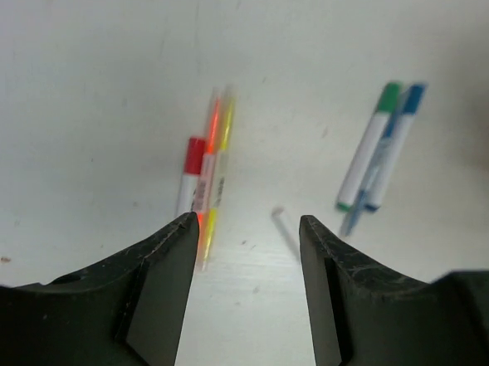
Question: Compute the distance from the fingertips to the yellow pen located at column 220, row 169.
[a] 128 millimeters
[b] 258 millimeters
Answer: [a] 128 millimeters

